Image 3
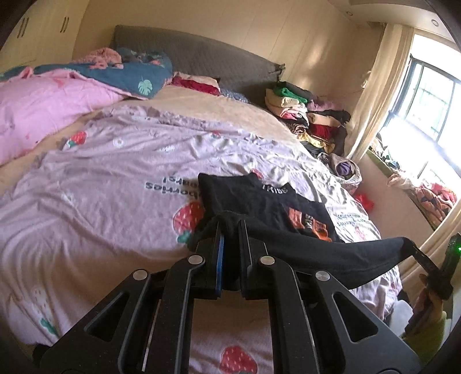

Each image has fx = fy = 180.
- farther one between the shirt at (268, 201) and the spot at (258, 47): The spot at (258, 47)
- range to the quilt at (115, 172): 32.7 centimetres
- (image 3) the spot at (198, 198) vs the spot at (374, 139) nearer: The spot at (198, 198)
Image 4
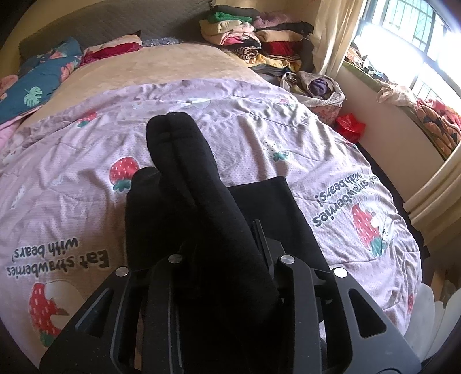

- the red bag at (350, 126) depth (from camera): 117.7 centimetres
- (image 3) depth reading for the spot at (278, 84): 175.9 centimetres
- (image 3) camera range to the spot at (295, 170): 70.1 centimetres
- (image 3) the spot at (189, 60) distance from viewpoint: 158.7 centimetres
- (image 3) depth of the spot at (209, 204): 34.7 centimetres
